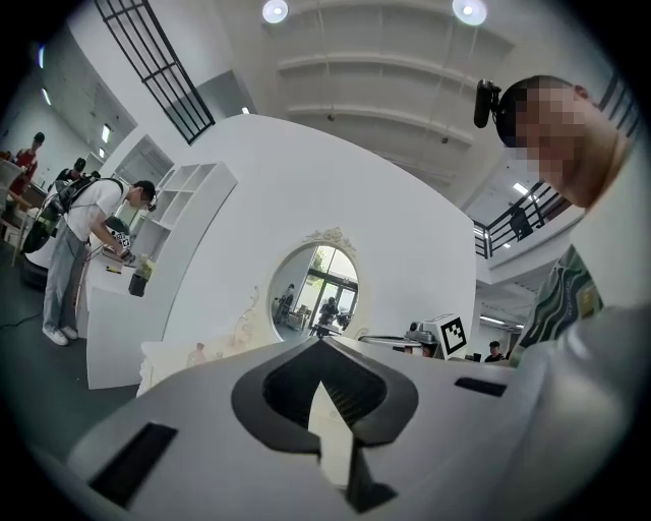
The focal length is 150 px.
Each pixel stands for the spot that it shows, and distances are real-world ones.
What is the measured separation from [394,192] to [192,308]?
1557 mm

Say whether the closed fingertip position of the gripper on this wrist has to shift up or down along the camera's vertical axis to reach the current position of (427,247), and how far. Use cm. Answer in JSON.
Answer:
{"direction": "up", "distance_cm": 12.9}

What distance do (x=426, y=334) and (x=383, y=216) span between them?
768mm

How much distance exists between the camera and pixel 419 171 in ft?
12.134

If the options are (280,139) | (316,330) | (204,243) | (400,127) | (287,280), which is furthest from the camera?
(400,127)

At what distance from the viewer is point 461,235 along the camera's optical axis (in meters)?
0.798

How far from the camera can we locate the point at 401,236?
0.816 m

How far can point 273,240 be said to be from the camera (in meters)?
0.895

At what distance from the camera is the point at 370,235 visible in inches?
32.70

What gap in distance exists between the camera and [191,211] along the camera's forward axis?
2.735 ft

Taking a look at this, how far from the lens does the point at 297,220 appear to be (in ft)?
3.012

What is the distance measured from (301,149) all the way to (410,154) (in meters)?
4.150

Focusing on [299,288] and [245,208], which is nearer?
[299,288]

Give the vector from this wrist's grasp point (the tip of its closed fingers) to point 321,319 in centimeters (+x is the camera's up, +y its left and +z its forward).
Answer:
(-23.6, 1.9, 62.5)

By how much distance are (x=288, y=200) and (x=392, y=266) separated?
2.524 feet

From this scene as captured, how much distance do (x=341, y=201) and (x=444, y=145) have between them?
187.65 inches

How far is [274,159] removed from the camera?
118.0 cm

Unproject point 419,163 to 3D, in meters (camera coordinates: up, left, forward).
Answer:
(2.844, -2.774, 3.599)

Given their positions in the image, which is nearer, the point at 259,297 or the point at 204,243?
the point at 259,297

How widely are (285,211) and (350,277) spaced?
59.1cm

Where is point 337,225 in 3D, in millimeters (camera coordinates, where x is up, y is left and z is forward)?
(206, -76, 872)

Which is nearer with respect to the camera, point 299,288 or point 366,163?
point 299,288

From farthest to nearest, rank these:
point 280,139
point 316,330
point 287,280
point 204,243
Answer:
point 280,139, point 204,243, point 287,280, point 316,330

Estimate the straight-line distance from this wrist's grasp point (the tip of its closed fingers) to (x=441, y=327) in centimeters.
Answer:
23.7

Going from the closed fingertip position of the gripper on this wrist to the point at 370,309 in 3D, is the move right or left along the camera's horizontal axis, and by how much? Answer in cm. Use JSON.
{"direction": "right", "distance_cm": 21.6}

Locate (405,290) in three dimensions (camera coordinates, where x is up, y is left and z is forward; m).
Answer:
(-0.151, -0.412, 0.718)

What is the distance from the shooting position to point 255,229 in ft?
3.099
